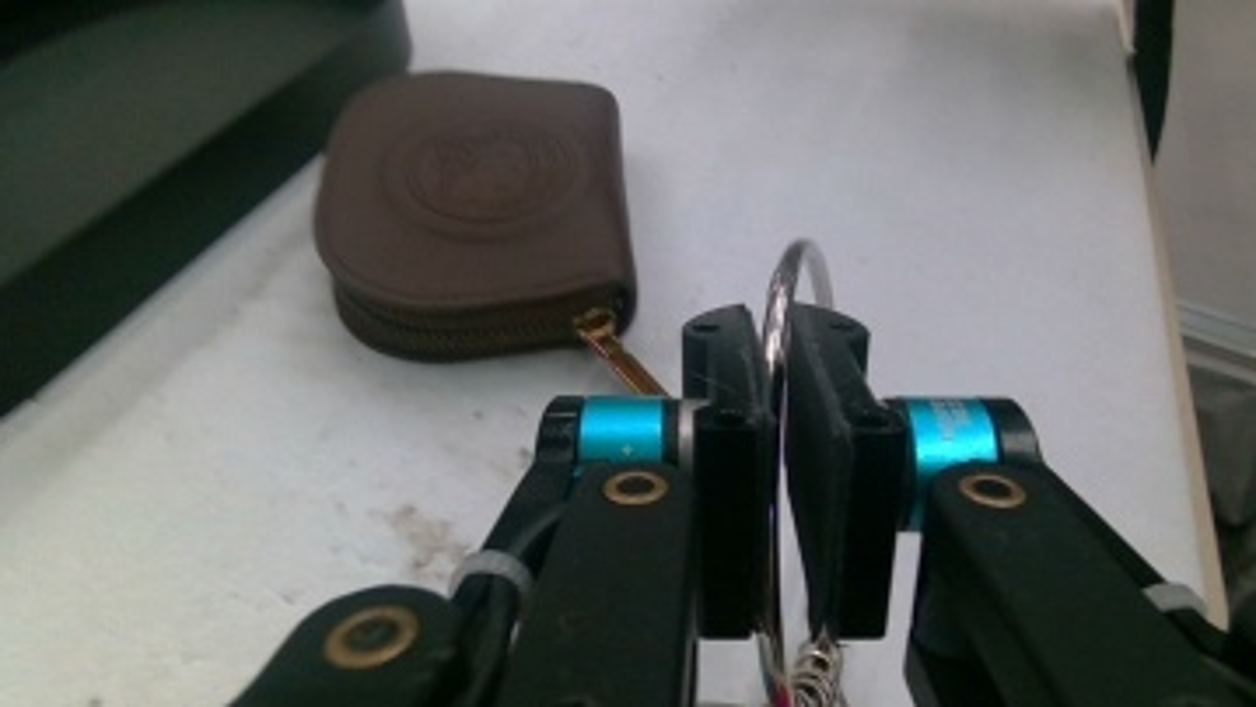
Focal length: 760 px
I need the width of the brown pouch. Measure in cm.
8.3 centimeters or so.

